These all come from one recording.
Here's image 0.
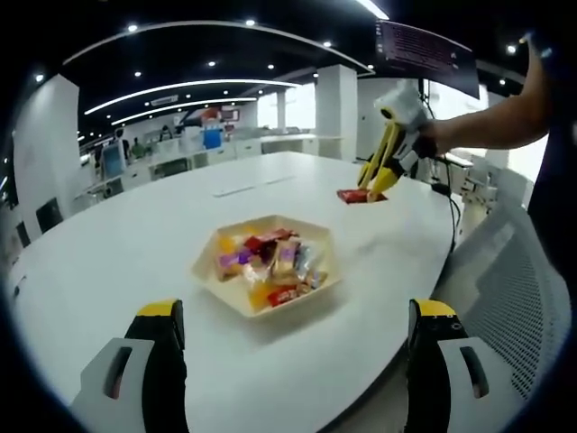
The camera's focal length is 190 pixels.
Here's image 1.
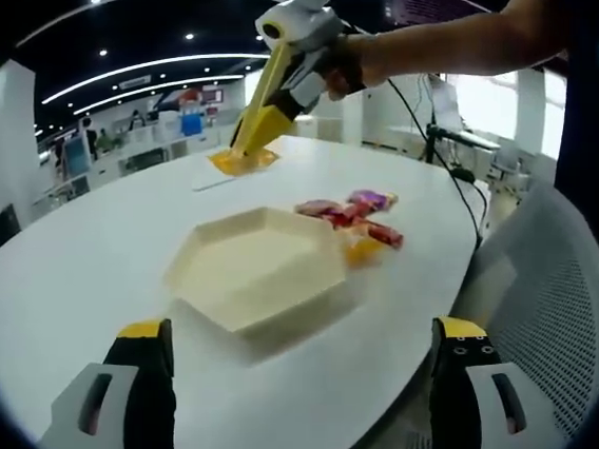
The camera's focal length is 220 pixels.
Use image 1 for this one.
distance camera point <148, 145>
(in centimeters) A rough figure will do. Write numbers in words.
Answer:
one hundred eighty-nine centimetres
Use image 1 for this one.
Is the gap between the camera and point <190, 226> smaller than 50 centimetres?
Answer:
yep
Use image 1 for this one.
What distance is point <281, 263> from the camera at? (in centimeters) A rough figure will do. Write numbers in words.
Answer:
twenty-seven centimetres
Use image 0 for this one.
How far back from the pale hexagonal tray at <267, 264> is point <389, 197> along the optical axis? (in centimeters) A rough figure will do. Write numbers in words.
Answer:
thirty centimetres
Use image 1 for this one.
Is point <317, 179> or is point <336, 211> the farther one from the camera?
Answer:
point <317, 179>
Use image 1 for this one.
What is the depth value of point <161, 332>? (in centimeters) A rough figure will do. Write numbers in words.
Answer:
eight centimetres
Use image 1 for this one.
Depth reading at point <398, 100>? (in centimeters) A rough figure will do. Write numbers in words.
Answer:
three hundred ninety centimetres
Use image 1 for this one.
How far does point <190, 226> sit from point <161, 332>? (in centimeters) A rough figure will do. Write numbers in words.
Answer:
thirty-two centimetres
